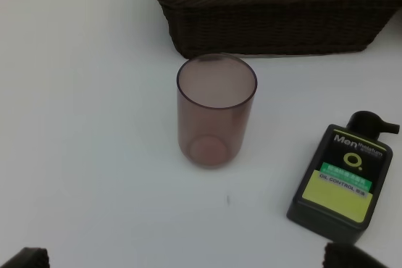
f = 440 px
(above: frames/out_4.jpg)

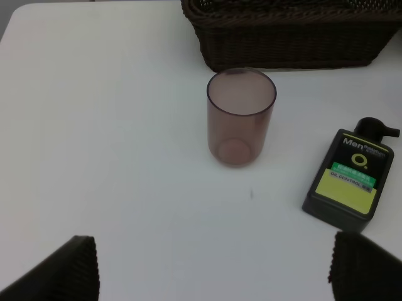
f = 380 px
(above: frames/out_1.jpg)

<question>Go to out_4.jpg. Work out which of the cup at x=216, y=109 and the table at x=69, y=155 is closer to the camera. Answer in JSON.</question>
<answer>{"estimate": "cup"}</answer>
